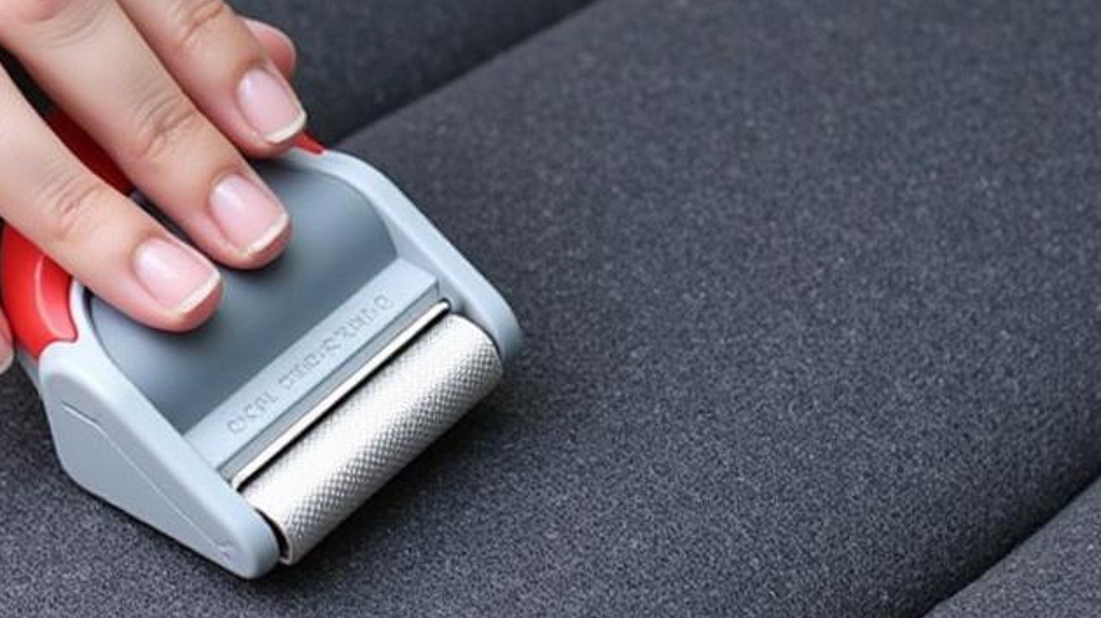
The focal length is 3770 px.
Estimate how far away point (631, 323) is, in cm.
68.3
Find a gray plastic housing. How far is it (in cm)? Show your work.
Pixel: (252, 358)
Opposite edges: (79, 482), (427, 222)
Apparent span = sqrt((427 - 79)**2 + (482 - 222)**2) = 434 px
Physical span ~ 7.5 cm
Distance = focal length * physical span / apparent span = 3770 * 7.5 / 434 = 65.1 cm
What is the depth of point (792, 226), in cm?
70.0
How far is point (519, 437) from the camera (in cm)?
66.4
